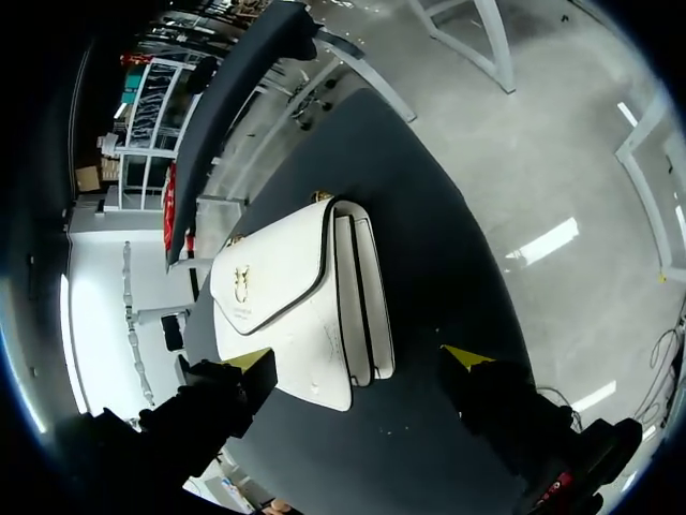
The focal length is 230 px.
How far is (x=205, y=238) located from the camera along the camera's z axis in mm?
2708

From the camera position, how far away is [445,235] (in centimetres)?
13.6

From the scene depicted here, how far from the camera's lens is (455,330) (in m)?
0.13

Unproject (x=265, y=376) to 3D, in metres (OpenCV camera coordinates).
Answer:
(-0.045, 0.054, 0.096)

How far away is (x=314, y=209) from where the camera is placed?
0.13m

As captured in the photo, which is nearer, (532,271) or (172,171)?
(532,271)

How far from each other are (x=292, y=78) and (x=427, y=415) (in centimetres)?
232.3

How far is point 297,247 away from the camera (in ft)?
0.42

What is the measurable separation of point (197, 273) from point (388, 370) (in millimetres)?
3884

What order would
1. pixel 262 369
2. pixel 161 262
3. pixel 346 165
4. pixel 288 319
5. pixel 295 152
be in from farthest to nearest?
pixel 161 262 > pixel 295 152 > pixel 346 165 > pixel 288 319 > pixel 262 369

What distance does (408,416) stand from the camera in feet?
0.50

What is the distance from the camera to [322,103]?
1161mm

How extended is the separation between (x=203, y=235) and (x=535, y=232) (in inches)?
143.37

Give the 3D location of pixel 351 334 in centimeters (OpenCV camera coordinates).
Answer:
(-0.3, 4.0, 13.0)

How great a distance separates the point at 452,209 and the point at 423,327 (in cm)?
8.1

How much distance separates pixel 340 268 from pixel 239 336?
0.12 meters

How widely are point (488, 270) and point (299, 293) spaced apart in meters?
0.11

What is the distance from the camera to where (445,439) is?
131mm

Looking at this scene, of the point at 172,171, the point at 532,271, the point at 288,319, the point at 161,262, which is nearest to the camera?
the point at 288,319

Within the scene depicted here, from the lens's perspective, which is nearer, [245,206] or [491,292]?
[491,292]

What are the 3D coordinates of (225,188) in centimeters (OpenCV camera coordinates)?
(-155.9, -93.3, 228.4)

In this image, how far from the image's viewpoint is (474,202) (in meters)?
0.78

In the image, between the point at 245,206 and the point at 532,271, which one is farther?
the point at 245,206
